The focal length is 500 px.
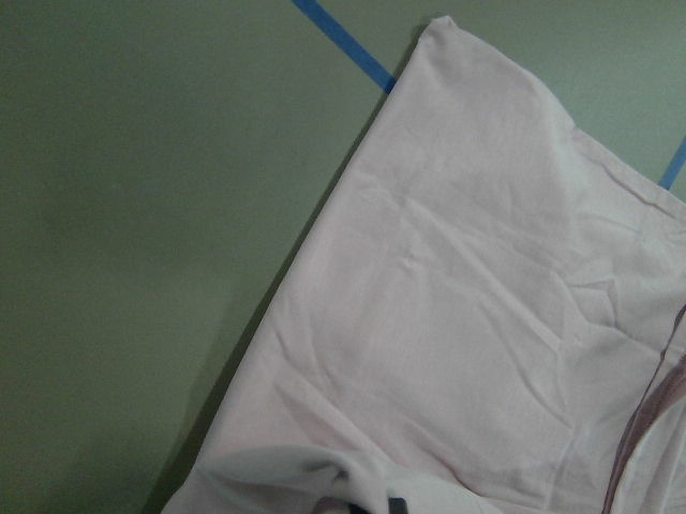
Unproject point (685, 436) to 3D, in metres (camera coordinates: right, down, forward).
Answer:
(0.231, 0.119, 0.334)

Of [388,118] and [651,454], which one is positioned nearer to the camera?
[388,118]

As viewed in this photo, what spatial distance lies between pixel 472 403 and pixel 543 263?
0.311ft

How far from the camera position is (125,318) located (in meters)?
0.230

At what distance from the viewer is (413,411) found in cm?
27.3

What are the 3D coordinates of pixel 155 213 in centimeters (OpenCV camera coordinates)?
(-8.9, -2.2, 23.6)

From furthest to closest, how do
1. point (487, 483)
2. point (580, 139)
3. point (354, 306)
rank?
point (580, 139) > point (487, 483) > point (354, 306)

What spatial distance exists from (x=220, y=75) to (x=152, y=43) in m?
0.034

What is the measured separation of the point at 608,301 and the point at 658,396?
7.6cm

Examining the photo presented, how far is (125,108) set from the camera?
0.233m

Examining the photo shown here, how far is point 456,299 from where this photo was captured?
283mm

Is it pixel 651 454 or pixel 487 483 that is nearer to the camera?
pixel 487 483

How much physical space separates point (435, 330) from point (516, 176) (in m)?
0.105

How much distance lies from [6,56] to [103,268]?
0.102 metres

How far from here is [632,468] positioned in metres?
0.319

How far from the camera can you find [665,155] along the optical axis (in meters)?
0.339

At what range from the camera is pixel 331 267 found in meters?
0.260

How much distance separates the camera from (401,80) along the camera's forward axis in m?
0.276

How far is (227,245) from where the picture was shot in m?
0.246

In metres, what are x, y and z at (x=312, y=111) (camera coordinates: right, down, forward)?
(-0.016, -0.078, 0.261)

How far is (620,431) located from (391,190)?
216 millimetres

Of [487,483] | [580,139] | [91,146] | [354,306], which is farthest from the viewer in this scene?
[580,139]

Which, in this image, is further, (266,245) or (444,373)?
(444,373)
